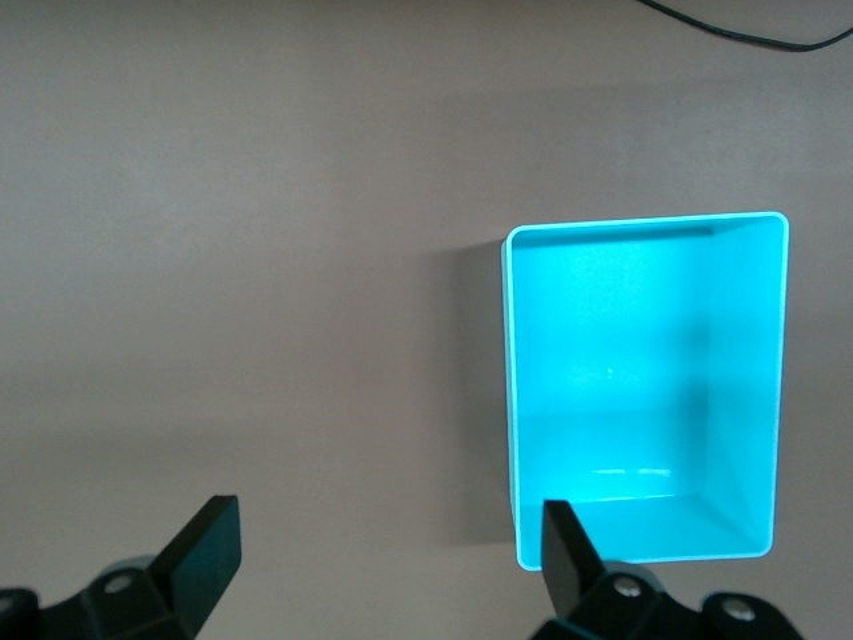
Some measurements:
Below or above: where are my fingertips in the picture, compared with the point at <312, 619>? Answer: above
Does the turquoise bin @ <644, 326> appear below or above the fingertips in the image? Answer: above
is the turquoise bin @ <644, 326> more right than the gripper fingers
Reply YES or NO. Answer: YES
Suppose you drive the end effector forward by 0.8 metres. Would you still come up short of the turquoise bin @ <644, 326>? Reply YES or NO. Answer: NO
